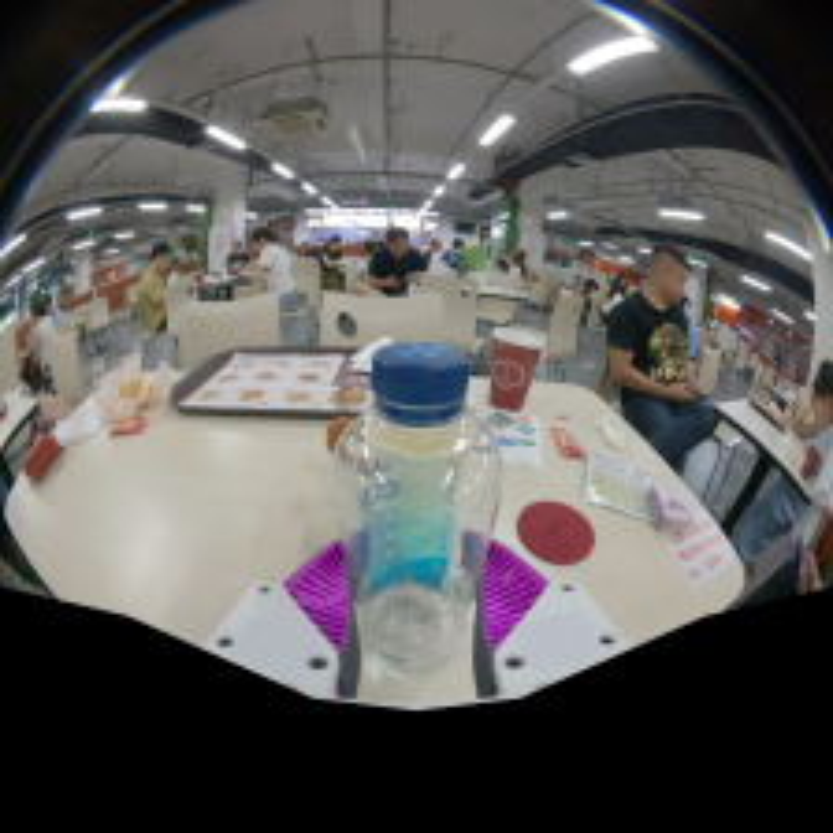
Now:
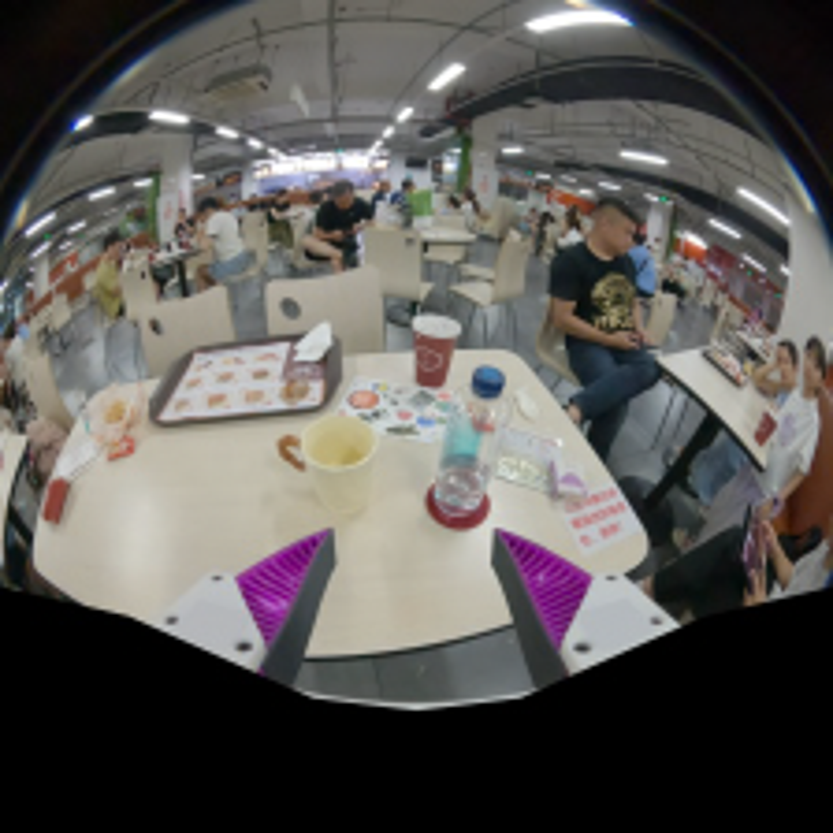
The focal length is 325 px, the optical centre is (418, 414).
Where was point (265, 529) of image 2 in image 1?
[290, 544]
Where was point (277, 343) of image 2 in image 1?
[329, 354]
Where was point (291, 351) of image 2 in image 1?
[346, 361]
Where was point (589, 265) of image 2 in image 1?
[645, 315]
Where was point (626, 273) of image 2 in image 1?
[679, 324]
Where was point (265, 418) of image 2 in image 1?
[311, 418]
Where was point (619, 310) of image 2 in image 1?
[674, 362]
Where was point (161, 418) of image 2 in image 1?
[184, 403]
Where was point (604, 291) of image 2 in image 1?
[659, 343]
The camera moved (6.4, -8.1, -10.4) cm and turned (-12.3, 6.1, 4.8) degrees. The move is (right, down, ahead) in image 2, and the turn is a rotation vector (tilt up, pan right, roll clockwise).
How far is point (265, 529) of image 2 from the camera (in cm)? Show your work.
Same point in image 1: (290, 544)
Lens distortion: too large to triangulate
Depth by eye ≈ 38.0 cm
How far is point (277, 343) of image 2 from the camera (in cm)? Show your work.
Same point in image 1: (329, 354)
Lens distortion: too large to triangulate
Depth by eye ≈ 73.2 cm
